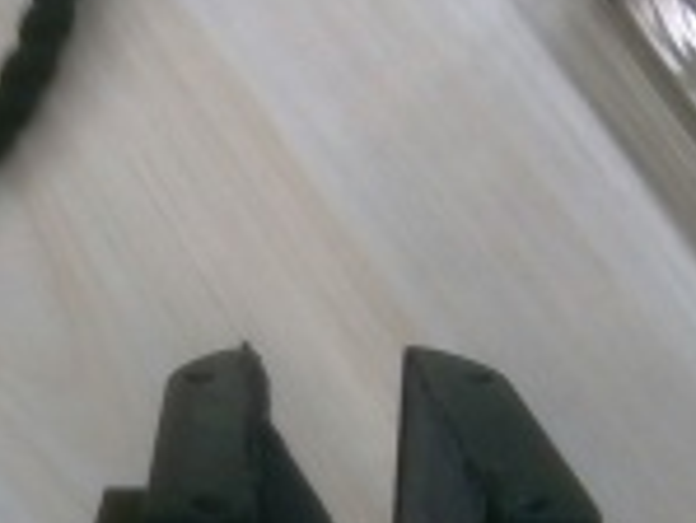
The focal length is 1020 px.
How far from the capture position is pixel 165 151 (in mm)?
153

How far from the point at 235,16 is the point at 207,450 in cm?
9.5

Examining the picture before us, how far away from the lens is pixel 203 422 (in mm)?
80

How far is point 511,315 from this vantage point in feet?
0.485

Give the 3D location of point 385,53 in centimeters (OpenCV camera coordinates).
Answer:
(0.5, -3.0, 15.3)

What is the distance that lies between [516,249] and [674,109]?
29 millimetres

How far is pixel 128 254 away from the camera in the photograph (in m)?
0.152

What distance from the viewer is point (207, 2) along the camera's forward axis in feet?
0.511

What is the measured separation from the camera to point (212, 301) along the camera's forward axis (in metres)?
0.151

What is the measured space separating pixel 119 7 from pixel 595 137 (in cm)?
7.3

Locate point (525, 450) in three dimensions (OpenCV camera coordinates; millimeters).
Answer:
(13, 14, 75)

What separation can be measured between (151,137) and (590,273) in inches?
2.64

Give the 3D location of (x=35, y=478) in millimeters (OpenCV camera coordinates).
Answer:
(-48, 33, 149)

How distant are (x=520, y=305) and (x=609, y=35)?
0.040 m

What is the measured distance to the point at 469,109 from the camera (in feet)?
0.497

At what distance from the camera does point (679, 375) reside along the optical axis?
14.5 centimetres

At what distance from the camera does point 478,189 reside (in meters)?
0.150

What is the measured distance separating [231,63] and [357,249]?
34 mm
